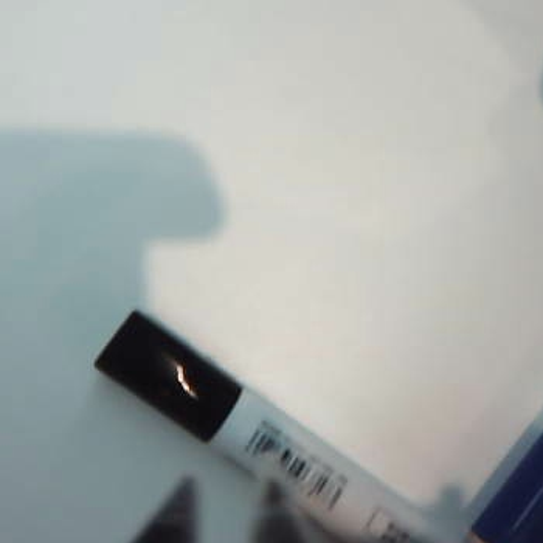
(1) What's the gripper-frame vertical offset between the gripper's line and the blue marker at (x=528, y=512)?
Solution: down by 5.9 centimetres
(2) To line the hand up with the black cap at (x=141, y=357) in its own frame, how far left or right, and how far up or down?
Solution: left by 2.6 centimetres, down by 2.2 centimetres
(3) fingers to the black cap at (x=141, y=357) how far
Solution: 6.6 centimetres
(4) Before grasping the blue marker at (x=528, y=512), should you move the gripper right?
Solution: yes
